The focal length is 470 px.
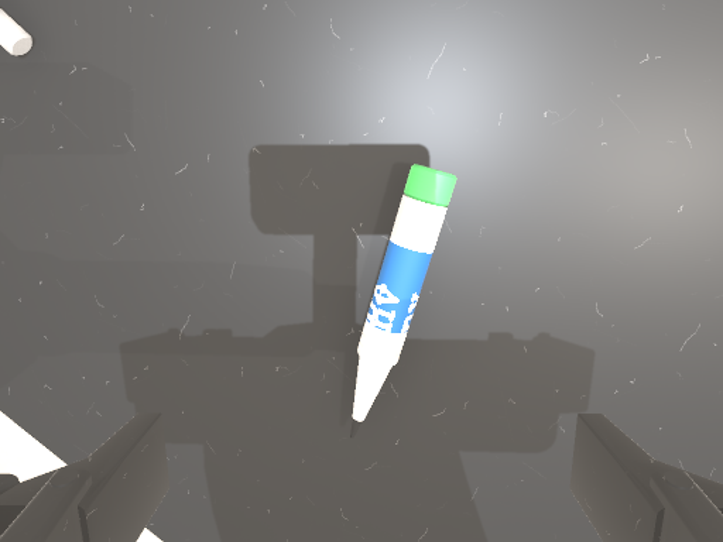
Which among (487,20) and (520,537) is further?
(520,537)

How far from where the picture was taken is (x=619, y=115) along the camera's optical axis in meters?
0.175

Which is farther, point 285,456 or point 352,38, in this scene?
point 285,456

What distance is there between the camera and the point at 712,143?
0.175 m

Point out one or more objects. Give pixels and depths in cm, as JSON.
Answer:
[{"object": "marker", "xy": [400, 281], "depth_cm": 17.9}]

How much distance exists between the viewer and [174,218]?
19.7 cm

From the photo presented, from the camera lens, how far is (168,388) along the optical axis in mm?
219

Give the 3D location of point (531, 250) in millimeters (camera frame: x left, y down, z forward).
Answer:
(-69, -8, 190)

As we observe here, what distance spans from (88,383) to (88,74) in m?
0.137

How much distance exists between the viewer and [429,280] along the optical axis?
19.6 centimetres

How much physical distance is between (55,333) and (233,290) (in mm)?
88

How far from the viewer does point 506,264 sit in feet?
0.631

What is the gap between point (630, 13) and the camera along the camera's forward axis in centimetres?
16.6

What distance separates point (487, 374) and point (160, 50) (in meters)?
0.188

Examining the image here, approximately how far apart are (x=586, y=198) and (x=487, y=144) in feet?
0.146

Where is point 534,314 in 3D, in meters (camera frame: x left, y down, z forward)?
(-0.073, 0.018, 0.197)

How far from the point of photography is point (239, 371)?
0.214 meters
